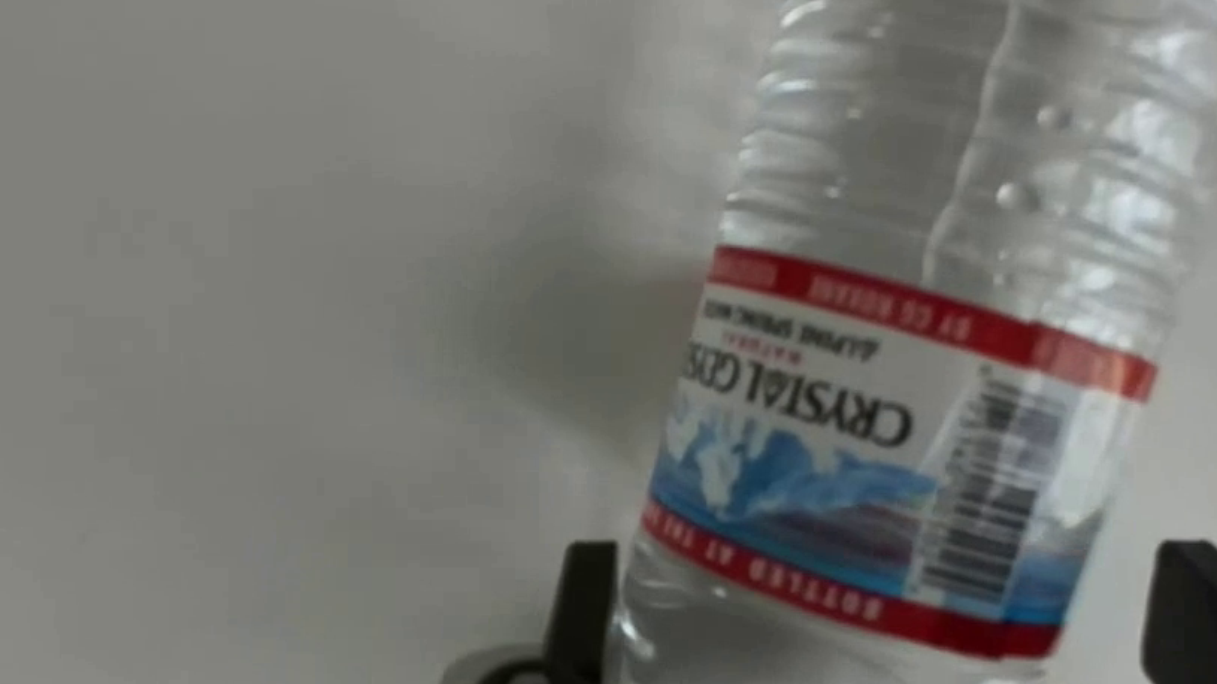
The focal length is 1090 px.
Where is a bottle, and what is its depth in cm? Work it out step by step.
Position in the image: (937, 341)
Opposite edges: (709, 269), (1145, 401)
Size in the image = sqrt((1145 - 709)^2 + (401 - 269)^2) = 456 px
True size ≈ 5.7 cm
Depth = focal length * true size / size in the image = 1090 * 5.7 / 456 = 13.6 cm
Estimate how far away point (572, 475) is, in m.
0.186
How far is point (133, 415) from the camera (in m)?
0.176
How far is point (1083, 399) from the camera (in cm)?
12.9
